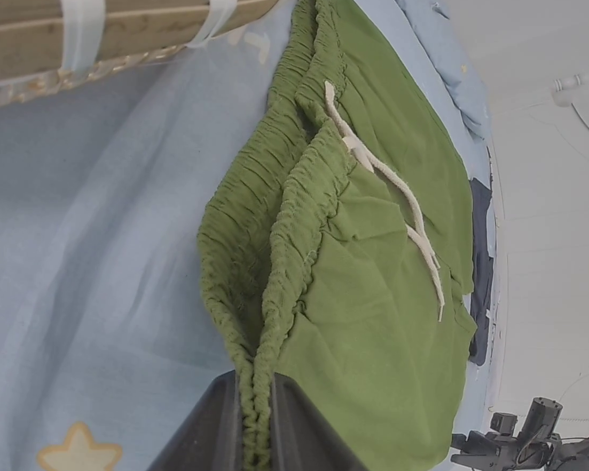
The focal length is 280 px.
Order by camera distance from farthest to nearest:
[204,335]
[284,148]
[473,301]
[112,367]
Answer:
[473,301]
[284,148]
[204,335]
[112,367]

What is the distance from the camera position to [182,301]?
11.0 centimetres

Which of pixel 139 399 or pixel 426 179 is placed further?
pixel 426 179

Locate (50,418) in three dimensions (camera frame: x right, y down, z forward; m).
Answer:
(-0.086, 0.069, 0.065)

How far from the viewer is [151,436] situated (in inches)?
3.61

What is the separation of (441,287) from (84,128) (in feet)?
1.065

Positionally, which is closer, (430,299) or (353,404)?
(353,404)

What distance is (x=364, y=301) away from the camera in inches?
5.40

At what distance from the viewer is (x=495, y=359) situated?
0.766m

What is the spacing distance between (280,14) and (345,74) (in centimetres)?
6.9

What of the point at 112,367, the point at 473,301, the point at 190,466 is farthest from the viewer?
the point at 473,301

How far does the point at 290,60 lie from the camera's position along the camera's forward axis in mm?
166

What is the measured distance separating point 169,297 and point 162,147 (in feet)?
0.213

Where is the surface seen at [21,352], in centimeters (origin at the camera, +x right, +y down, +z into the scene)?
(-9.1, 4.1, 6.2)

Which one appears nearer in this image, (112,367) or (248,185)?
(112,367)

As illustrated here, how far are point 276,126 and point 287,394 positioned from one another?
12.8 centimetres

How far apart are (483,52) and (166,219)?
2037 millimetres

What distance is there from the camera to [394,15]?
442 millimetres

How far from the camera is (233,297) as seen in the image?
0.356 feet

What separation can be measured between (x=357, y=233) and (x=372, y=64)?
0.614ft

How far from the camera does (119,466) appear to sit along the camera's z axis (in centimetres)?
7.9

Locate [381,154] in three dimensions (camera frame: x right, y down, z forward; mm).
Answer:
(67, -61, 206)

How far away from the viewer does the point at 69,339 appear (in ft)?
0.249
